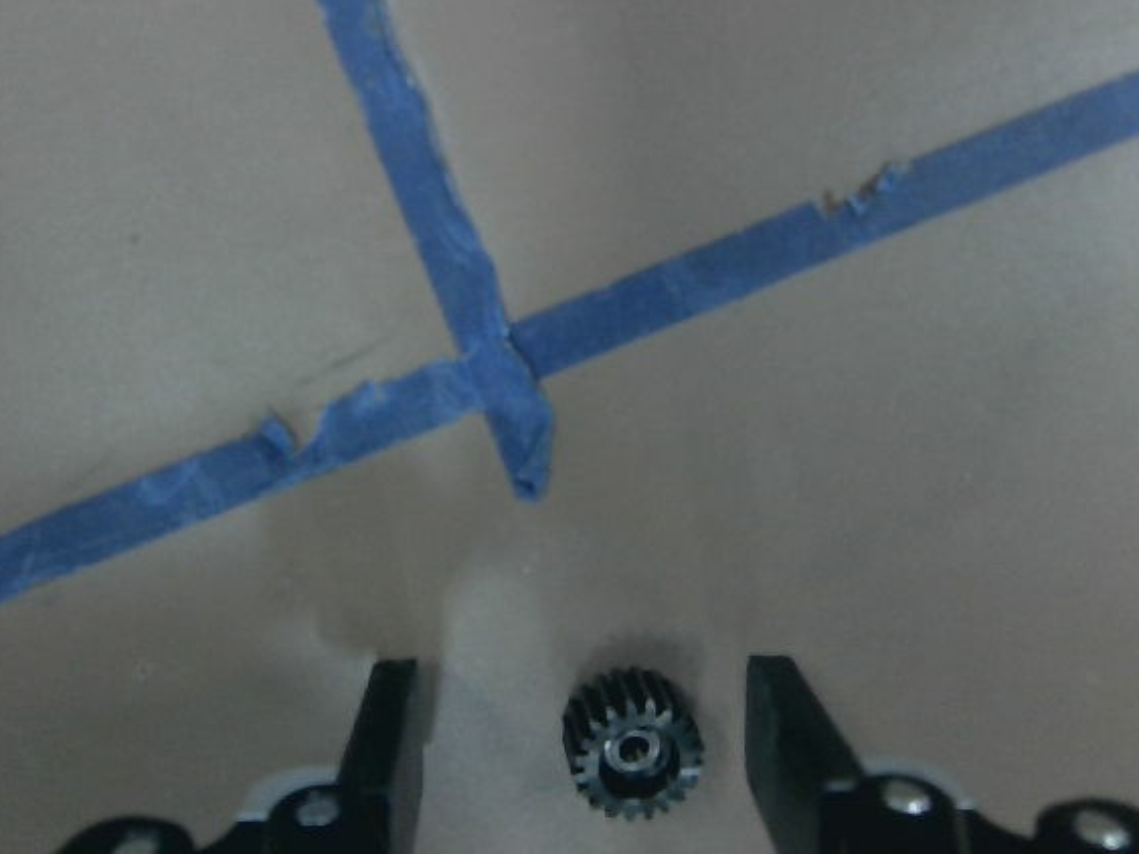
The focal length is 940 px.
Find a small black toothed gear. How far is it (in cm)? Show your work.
Location: (632, 741)
Edge pixels: (601, 674), (660, 812)
Span in pixels = sqrt((660 - 601)^2 + (812 - 674)^2) = 150 px
True span ≈ 2.4 cm
Depth = focal length * true span / span in pixels = 940 * 2.4 / 150 = 15.0 cm
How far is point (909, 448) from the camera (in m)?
0.156
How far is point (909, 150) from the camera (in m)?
0.146
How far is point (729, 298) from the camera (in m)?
0.147
